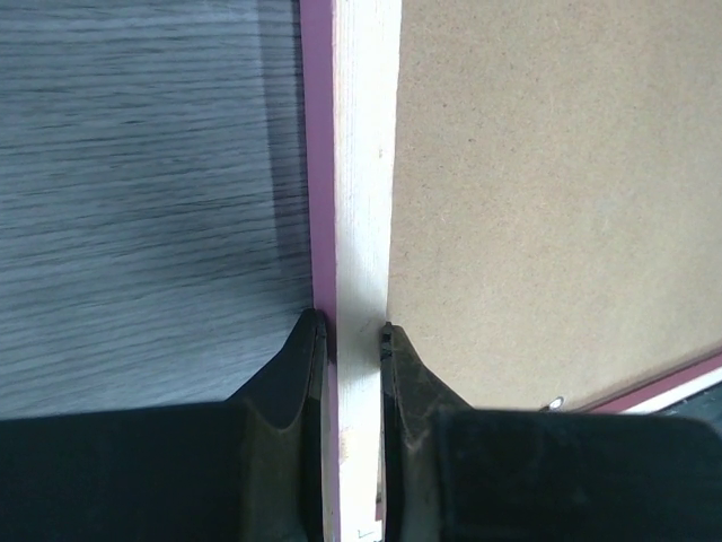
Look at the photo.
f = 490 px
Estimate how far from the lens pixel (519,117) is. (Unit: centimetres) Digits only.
14.3

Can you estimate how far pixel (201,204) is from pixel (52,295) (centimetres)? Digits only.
4.1

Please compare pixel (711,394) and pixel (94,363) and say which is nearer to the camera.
pixel (94,363)

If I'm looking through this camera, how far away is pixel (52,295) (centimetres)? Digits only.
11.7

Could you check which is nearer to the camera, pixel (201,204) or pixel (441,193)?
pixel (201,204)

